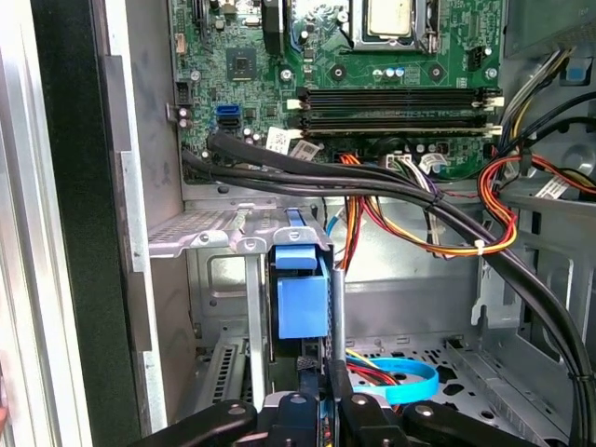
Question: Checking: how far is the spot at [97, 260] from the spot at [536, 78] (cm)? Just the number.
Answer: 31.3

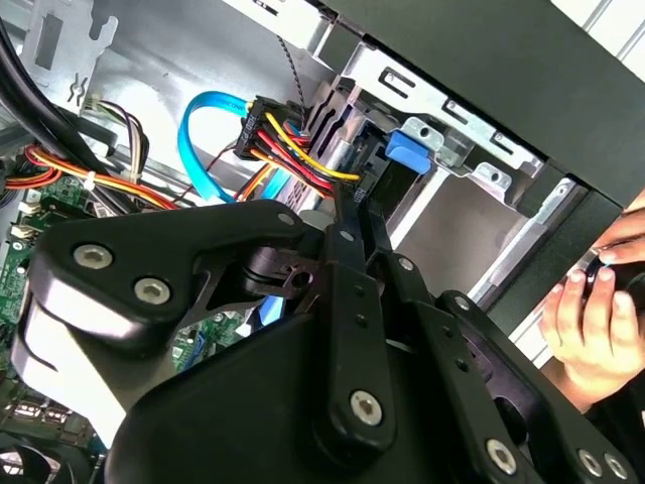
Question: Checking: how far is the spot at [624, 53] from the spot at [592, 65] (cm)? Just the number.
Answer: 24.5

